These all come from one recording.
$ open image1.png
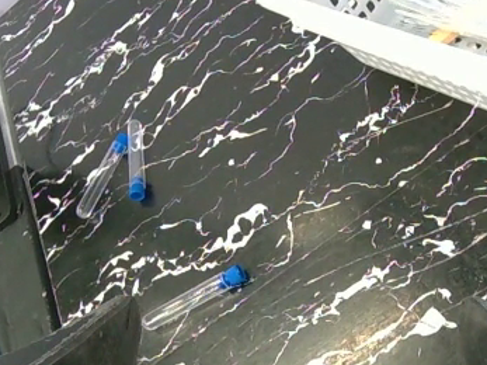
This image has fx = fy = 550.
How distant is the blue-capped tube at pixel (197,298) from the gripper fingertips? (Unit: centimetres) 26.1 centimetres
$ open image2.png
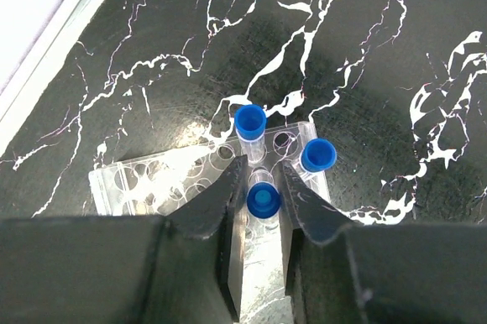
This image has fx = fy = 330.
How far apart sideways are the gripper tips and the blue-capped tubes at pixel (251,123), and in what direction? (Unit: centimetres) left by 0.6 centimetres
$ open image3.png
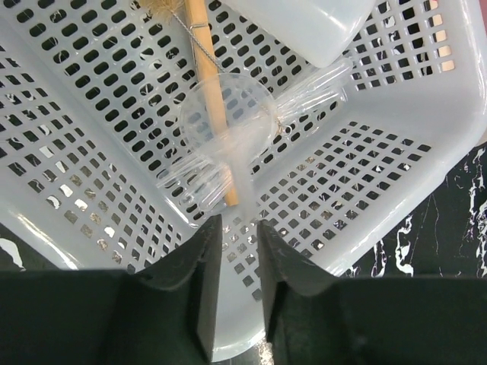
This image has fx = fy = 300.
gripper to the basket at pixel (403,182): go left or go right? right
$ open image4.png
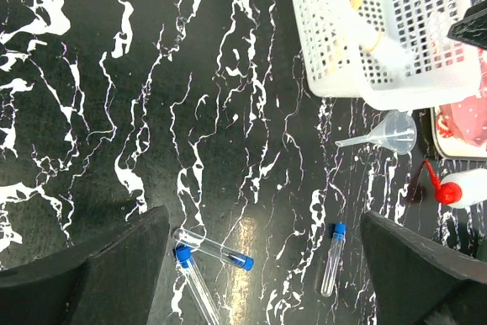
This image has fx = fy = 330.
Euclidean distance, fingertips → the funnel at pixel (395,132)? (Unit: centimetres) 34.0 centimetres
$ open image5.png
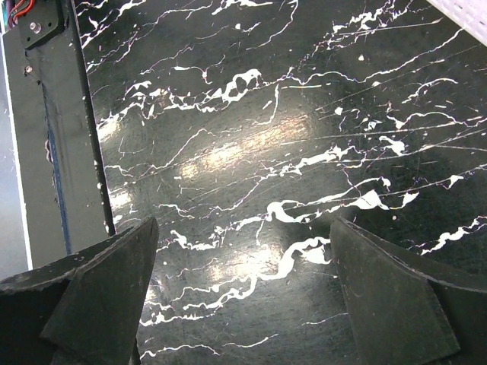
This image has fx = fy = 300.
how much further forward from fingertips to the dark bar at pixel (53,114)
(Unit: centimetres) 22.8 centimetres
